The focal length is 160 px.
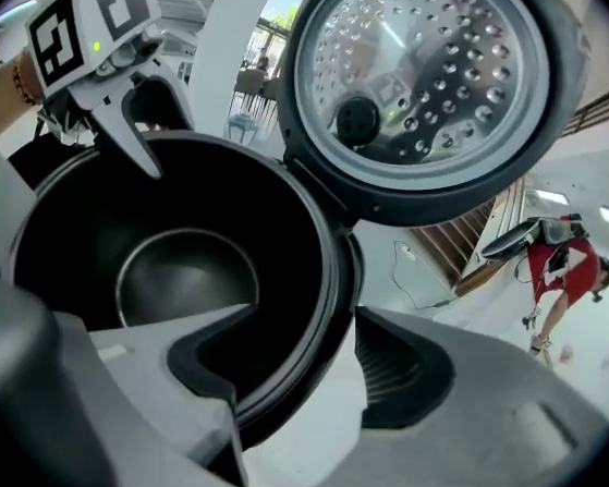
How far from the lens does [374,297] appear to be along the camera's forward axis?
1.124 metres

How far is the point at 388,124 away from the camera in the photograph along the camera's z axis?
0.105 metres

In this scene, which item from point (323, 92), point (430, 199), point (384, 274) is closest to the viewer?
point (430, 199)

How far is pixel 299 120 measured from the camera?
15.8cm

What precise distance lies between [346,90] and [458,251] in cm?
264.4

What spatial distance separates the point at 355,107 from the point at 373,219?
0.346 ft

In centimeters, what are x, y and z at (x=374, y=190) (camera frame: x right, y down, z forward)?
(6.0, -4.5, 13.0)

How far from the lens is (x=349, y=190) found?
14.6 cm

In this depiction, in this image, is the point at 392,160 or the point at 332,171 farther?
the point at 332,171

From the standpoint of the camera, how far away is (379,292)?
3.822ft

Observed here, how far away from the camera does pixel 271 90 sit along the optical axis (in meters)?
2.051

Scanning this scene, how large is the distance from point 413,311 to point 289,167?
1.506 m

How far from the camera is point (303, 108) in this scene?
5.90 inches

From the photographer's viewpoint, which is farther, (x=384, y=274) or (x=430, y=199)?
(x=384, y=274)

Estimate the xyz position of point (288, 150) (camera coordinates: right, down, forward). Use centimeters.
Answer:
(-2.1, -11.4, 18.3)

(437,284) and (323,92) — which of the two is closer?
(323,92)

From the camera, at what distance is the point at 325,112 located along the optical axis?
13.9cm

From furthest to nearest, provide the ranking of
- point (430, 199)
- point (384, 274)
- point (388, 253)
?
point (388, 253), point (384, 274), point (430, 199)

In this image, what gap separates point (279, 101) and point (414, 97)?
0.153 meters

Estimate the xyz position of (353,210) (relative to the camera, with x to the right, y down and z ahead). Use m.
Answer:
(0.047, -0.031, 0.150)

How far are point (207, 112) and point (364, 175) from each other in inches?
44.93

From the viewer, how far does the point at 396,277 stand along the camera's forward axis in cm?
132.3
